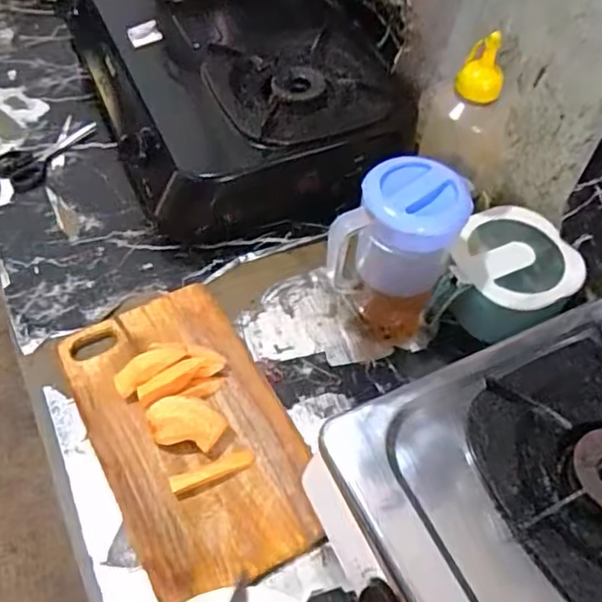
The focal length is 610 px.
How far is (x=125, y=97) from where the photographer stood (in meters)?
0.827

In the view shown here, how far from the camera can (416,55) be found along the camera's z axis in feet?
2.559

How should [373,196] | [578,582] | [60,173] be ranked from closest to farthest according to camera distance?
[578,582]
[373,196]
[60,173]

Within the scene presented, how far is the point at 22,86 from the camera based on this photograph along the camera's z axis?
91.0 cm

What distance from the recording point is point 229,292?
709mm

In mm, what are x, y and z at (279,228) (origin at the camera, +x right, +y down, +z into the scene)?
(-27, -91, 770)

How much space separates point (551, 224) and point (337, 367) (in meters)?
0.290

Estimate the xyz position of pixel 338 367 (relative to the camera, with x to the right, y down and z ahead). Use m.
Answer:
(0.042, 0.073, 0.668)

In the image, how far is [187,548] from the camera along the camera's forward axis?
0.542 metres

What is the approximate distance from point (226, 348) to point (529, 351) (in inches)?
12.05

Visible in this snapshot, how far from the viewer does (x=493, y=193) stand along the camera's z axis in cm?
77.0

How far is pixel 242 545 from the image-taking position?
541 millimetres

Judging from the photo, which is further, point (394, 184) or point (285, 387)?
point (285, 387)

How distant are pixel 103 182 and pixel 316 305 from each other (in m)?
0.335

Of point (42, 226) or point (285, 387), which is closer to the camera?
point (285, 387)

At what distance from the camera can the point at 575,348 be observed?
54.7 cm

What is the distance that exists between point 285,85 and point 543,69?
30.7 cm

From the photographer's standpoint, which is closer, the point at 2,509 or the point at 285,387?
the point at 285,387

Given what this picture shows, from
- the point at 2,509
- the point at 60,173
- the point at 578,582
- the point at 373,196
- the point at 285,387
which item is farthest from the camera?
the point at 2,509

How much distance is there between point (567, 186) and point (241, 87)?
0.413 m

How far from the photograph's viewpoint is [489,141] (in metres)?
0.639

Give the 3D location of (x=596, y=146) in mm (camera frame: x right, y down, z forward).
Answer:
(303, -159, 624)

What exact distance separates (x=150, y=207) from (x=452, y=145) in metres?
0.373
